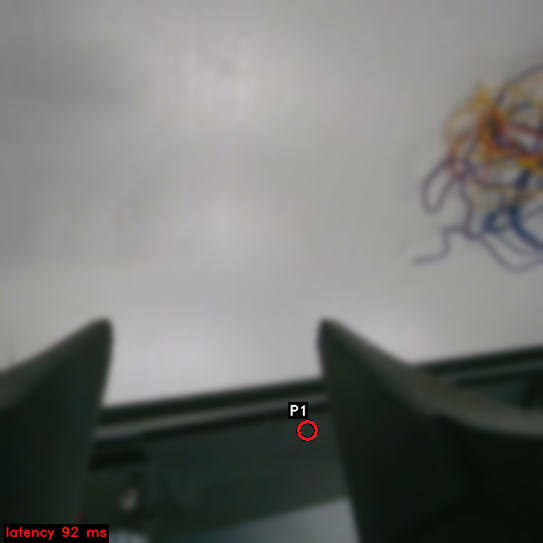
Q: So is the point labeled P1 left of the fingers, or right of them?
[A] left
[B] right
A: B
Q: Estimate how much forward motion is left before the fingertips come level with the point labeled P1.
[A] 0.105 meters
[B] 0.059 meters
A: B
